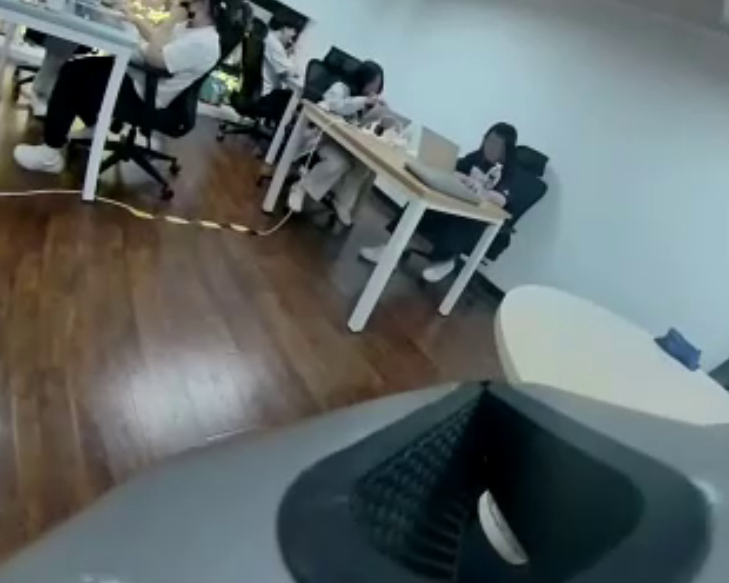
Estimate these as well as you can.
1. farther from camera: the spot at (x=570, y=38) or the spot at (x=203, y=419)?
The spot at (x=570, y=38)
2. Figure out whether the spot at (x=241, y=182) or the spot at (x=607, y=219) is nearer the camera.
The spot at (x=607, y=219)
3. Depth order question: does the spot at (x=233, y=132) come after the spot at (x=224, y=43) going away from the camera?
Yes
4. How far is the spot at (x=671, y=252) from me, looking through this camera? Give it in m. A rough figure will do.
Approx. 1.6 meters
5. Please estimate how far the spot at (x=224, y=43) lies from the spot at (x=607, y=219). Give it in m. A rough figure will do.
Approx. 2.4 meters
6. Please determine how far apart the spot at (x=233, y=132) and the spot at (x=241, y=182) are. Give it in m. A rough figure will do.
Approx. 1.0 meters
